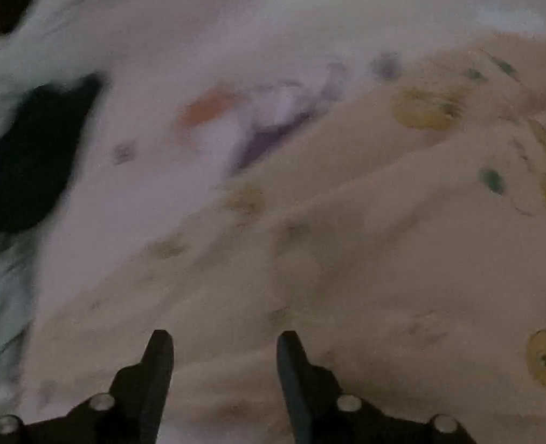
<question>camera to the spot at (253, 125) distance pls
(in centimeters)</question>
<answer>~18.4 centimeters</answer>
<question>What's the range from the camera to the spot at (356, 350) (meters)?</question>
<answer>~0.112 meters</answer>
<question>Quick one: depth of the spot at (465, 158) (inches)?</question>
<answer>~4.4 inches</answer>
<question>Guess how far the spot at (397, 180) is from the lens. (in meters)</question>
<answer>~0.126 meters</answer>
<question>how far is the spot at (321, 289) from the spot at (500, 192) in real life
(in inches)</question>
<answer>~3.2 inches</answer>
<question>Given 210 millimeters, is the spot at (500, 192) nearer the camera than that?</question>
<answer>yes</answer>
